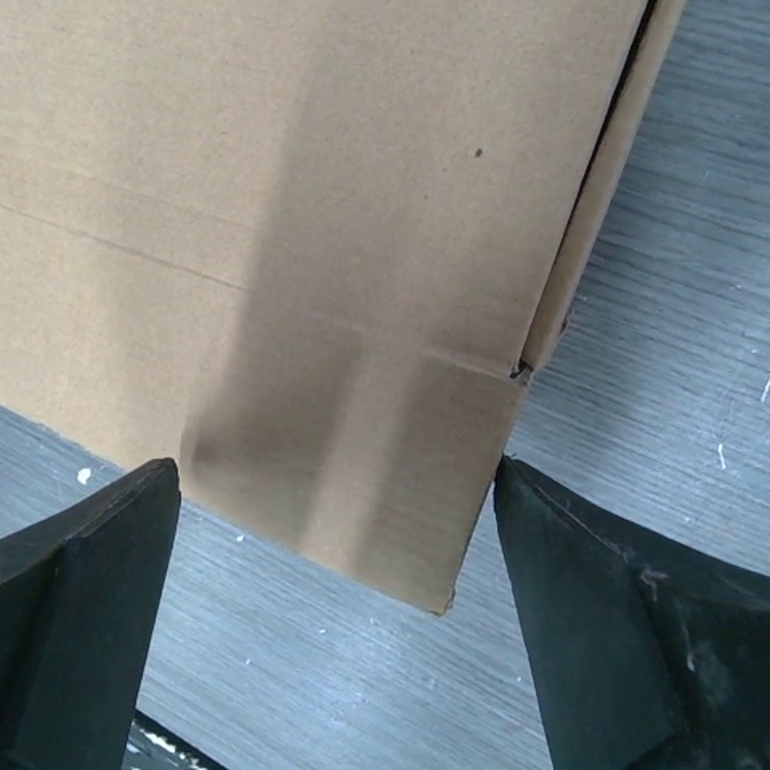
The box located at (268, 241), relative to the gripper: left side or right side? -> Easy: left.
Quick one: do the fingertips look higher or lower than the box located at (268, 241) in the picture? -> The fingertips are lower in the picture.
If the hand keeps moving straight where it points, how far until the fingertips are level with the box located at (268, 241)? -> 28 millimeters or so.
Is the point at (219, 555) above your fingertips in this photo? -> No.
